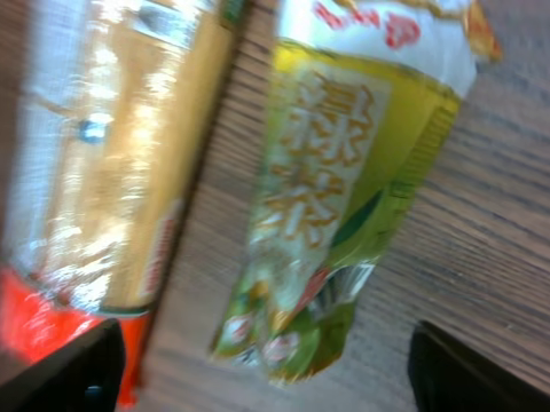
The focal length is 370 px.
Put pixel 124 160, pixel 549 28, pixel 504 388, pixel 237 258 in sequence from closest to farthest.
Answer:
pixel 504 388 < pixel 549 28 < pixel 124 160 < pixel 237 258

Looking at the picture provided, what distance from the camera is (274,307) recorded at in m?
0.11

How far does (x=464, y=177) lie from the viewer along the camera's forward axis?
0.445 ft

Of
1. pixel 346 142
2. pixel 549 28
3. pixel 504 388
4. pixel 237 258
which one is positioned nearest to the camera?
pixel 504 388

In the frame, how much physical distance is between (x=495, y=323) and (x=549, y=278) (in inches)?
0.98

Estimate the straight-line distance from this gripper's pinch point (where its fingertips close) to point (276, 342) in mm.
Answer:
28

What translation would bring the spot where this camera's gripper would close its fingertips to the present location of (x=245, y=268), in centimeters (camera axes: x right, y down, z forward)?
(-0.6, -1.5, 2.0)

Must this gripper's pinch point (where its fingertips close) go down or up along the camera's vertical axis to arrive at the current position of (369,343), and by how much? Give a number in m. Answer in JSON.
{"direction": "down", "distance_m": 0.025}

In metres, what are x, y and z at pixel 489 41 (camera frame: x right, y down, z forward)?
(0.062, -0.047, 0.107)

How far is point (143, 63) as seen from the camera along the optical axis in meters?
0.14

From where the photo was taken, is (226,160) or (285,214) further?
(226,160)

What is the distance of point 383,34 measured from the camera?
97 millimetres

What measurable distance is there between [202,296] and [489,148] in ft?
0.46

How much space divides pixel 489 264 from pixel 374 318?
0.05 metres

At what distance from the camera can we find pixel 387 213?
0.12m

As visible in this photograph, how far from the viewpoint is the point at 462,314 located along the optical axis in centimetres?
14.5

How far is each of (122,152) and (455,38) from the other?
0.12 m

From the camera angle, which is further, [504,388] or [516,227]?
[516,227]

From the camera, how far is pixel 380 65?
0.318 ft

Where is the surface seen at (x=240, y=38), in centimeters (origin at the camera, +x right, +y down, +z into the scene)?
(-1.4, -6.8, 14.9)

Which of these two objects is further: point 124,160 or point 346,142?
point 124,160

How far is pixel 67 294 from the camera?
0.16 metres

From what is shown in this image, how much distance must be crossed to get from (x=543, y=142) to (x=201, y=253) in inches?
5.64

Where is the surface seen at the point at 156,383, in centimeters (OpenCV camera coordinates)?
(-6.6, 10.0, 20.5)

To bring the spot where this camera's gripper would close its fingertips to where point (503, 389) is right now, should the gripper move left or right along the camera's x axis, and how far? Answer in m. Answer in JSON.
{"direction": "right", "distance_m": 0.040}

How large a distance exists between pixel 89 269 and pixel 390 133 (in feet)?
0.44

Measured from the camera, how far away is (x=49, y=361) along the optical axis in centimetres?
6.9
